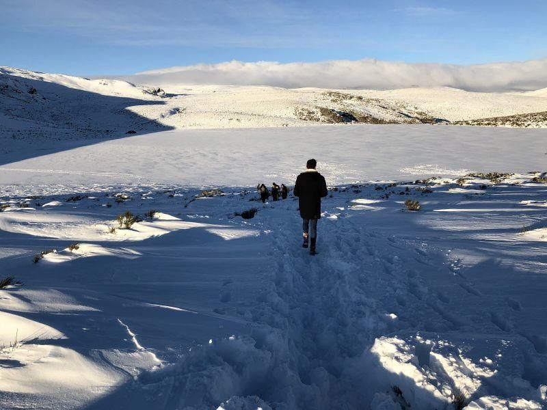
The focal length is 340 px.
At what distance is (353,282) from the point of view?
502 cm

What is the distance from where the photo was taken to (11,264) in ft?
15.6

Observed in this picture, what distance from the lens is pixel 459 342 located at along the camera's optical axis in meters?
3.33

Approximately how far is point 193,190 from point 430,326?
13.4 m

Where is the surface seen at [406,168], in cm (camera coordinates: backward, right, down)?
(-2128, 823, -226)

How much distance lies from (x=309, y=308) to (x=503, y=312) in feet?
7.23

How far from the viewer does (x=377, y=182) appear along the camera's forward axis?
17141mm

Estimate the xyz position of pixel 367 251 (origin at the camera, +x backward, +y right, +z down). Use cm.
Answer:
(-635, 173, 85)

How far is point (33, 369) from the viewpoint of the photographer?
2441 millimetres

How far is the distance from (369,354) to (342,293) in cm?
142

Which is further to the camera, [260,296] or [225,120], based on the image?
[225,120]

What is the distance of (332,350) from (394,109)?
2943 inches

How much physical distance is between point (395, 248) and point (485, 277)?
173 centimetres

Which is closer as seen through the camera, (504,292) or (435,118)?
(504,292)

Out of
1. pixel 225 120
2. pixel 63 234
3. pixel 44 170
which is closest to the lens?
pixel 63 234

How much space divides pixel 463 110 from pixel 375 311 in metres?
79.3

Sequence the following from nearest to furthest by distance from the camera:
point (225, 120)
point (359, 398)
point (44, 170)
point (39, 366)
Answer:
point (39, 366), point (359, 398), point (44, 170), point (225, 120)

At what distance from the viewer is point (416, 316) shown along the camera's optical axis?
4004mm

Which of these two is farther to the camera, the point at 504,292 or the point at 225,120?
the point at 225,120

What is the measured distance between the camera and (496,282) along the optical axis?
15.3 feet

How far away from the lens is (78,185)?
56.7 ft

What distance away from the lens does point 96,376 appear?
2.51 metres

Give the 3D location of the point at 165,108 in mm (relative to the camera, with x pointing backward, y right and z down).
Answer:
(-66062, -20808, -18445)
